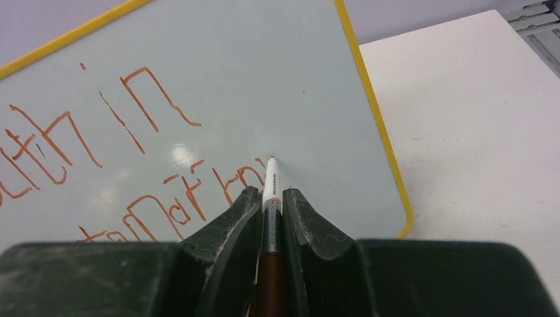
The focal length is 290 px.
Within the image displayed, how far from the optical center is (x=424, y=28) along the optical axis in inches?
18.95

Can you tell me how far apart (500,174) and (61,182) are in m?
0.417

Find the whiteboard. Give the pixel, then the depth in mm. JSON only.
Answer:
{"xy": [264, 79], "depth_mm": 211}

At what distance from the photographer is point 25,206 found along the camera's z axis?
225 mm

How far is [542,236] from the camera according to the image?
25.9 cm

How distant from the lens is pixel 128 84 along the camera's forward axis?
201 millimetres

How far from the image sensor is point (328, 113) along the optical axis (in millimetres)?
227

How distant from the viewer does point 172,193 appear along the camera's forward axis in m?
0.237

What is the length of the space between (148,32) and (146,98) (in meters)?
0.045

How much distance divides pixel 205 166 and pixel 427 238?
23.3 centimetres

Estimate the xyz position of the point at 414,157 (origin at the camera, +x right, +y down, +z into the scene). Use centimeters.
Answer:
(16.8, -0.1, 35.1)

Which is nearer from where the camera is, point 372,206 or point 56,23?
point 372,206

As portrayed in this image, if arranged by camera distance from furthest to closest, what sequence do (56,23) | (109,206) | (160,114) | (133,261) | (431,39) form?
(56,23) → (431,39) → (109,206) → (160,114) → (133,261)

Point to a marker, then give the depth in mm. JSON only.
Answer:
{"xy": [270, 199], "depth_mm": 127}

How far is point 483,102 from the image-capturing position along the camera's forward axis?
363 millimetres

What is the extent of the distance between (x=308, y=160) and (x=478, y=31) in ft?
1.309

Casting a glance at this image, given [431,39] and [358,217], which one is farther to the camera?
[431,39]

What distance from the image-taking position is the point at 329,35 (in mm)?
204

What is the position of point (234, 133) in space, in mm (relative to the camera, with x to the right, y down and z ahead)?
(-34, -19, 224)
